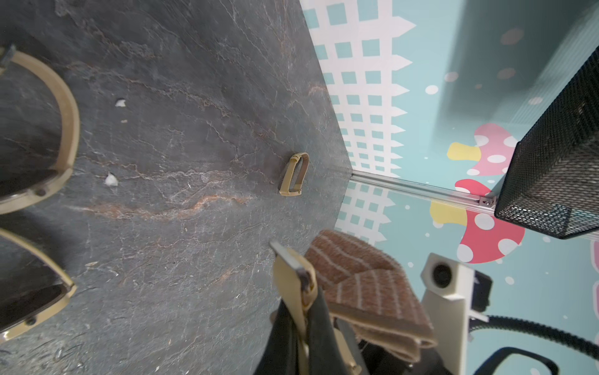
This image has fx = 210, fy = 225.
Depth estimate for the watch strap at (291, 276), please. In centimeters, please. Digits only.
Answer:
7.5
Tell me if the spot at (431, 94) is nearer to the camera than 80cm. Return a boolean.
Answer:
true
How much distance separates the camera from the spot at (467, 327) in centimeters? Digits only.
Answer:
17.2
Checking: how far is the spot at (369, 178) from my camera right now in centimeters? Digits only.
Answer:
78.1
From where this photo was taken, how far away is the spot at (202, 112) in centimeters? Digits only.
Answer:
21.3
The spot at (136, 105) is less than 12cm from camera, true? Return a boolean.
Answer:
false
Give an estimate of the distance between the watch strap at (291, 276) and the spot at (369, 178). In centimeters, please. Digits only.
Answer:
75.2
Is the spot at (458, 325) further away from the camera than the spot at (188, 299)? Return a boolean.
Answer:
false
